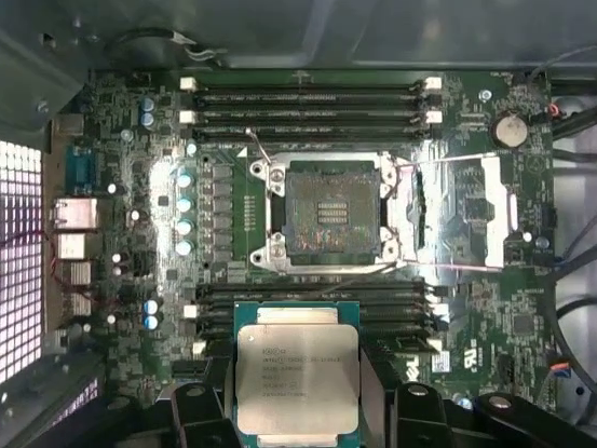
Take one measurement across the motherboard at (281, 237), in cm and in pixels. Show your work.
True span ~ 30.3 cm
Opposite edges: (58, 236), (552, 239)
Span in the image = sqrt((552 - 58)**2 + (239 - 236)**2) = 494 px
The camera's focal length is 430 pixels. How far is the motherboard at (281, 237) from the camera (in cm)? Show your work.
Depth = focal length * true span / span in the image = 430 * 30.3 / 494 = 26.4 cm
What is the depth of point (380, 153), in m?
0.269
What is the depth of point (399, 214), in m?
0.268
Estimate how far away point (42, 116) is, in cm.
21.1
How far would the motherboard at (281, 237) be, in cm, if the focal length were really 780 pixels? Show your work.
Depth = focal length * true span / span in the image = 780 * 30.3 / 494 = 47.8 cm
